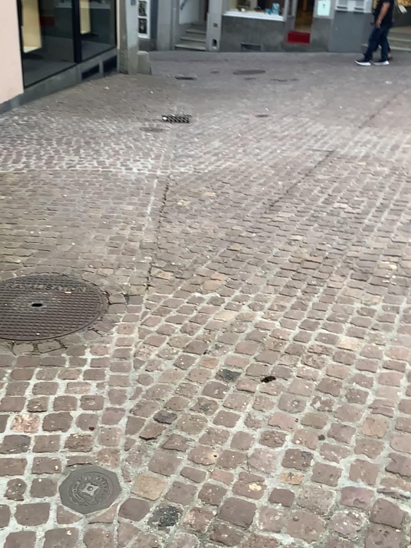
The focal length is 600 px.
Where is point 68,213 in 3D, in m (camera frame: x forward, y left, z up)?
(4.44, 1.02, 0.45)

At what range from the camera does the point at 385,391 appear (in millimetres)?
2437

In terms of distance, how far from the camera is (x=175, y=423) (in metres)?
2.31

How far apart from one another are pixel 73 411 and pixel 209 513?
0.72 m

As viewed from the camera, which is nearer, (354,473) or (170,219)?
(354,473)

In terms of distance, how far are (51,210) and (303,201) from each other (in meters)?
1.93

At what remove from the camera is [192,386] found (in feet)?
8.28

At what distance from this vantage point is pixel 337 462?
81.8 inches

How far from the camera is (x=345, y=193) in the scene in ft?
15.8

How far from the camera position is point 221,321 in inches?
119

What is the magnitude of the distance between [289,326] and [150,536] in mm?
1355

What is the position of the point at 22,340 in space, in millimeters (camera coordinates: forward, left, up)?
(2807, 854, -313)

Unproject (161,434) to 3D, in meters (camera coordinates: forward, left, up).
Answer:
(2.25, 0.16, -0.59)

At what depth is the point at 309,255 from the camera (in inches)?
146

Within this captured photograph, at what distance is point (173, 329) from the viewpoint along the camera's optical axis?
2.95 metres

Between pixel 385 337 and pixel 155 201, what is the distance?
2424 millimetres

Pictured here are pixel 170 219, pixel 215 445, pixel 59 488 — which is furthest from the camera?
pixel 170 219

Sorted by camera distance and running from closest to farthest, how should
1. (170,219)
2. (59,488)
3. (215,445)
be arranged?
(59,488), (215,445), (170,219)

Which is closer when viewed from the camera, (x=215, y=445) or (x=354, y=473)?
(x=354, y=473)

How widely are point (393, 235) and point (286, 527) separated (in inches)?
101

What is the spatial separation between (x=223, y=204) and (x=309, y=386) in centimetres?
239

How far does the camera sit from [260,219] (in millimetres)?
4361
